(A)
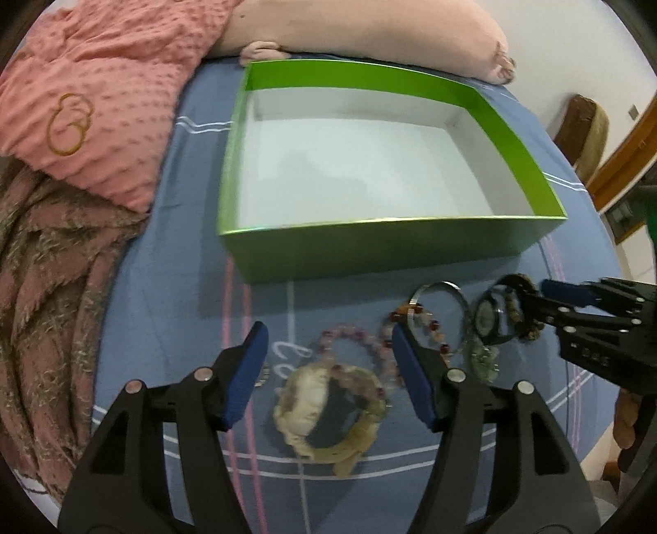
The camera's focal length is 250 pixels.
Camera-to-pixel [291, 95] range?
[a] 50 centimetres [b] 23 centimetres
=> b
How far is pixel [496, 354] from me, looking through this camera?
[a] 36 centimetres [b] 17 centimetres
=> b
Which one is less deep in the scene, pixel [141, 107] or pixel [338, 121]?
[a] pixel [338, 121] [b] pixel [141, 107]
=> b
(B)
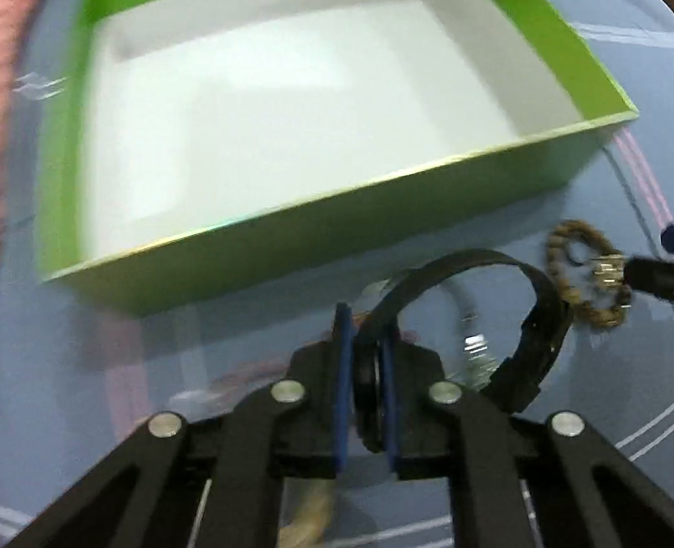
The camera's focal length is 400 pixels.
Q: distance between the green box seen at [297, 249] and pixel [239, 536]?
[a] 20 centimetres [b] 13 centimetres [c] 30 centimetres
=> b
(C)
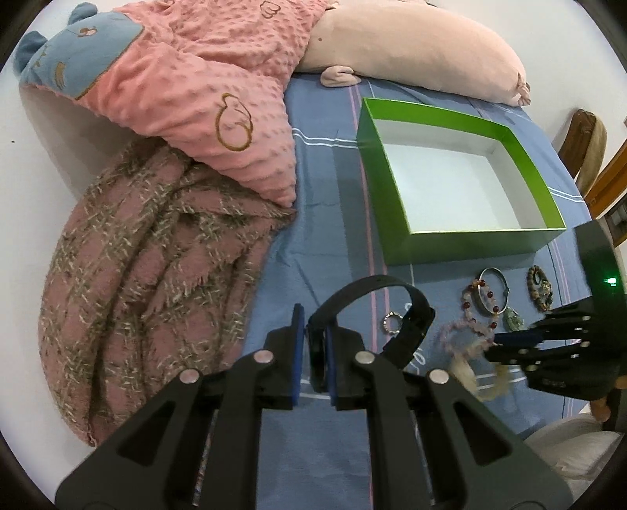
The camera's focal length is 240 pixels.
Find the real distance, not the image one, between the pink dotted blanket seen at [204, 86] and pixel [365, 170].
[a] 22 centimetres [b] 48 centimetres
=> a
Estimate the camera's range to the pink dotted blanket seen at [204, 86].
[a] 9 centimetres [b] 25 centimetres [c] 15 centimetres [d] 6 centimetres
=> c
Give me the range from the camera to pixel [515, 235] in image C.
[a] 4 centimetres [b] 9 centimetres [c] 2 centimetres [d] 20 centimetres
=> d
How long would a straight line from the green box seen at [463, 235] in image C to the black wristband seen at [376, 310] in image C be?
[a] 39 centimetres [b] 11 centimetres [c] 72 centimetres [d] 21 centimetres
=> b
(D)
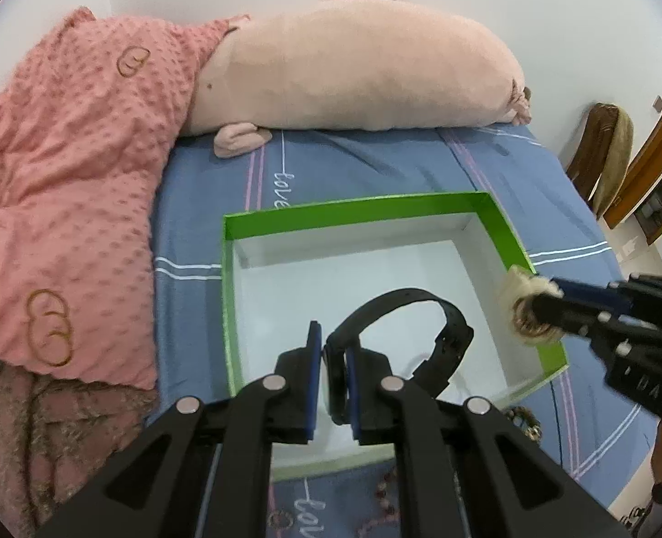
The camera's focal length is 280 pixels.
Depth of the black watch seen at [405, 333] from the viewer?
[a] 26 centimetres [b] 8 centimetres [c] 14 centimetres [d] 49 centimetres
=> a
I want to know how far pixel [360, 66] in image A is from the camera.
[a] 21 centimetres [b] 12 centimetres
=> a
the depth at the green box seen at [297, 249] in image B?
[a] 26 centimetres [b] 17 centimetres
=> b
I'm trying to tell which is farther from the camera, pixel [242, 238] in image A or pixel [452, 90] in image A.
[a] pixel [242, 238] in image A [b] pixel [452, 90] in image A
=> b
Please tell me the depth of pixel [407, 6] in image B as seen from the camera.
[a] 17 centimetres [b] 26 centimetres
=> b
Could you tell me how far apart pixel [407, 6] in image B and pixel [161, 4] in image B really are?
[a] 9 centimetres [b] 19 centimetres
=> b
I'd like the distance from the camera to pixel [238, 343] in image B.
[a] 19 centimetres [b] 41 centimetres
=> a
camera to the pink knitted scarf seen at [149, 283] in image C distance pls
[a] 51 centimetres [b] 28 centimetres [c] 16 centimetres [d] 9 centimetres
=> c
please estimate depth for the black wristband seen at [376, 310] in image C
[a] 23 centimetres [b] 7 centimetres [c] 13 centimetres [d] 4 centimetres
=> a
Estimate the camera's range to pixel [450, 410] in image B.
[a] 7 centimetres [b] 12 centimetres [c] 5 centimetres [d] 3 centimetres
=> a
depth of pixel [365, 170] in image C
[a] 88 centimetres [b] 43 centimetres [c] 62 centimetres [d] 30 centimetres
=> d
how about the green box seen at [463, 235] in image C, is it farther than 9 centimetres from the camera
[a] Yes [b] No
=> a
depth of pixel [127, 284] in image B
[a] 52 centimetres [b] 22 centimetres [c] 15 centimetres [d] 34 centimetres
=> c
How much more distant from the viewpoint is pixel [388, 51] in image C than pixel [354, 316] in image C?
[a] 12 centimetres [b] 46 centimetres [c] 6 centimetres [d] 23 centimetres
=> a
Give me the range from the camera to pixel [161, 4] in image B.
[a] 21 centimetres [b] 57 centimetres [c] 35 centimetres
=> a
